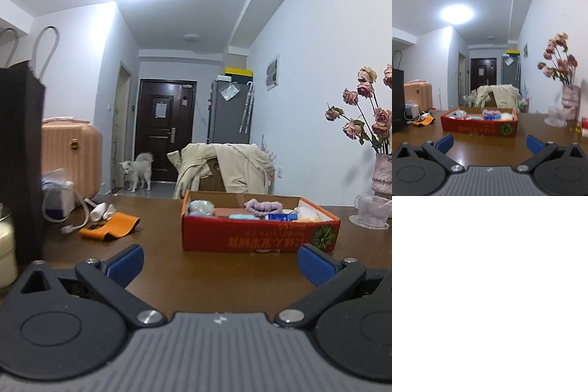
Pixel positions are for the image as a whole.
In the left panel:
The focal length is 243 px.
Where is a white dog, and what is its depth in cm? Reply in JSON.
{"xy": [136, 170], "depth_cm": 372.8}
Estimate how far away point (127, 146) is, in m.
4.30
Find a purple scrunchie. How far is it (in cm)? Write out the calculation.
Location: (262, 206)
Endpoints: (244, 206), (282, 211)
Span in pixels = √((282 − 244)² + (211 − 206)²) = 38 px
Actual span ≈ 10.1 cm
Distance from the camera = focal length × actual span / span in pixels = 243 × 10.1 / 38 = 64.6 cm
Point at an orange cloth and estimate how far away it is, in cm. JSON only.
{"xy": [111, 226], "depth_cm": 48.6}
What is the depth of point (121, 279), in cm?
10.7
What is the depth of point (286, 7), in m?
1.86
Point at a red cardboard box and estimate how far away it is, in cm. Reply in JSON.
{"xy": [255, 235], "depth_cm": 44.4}
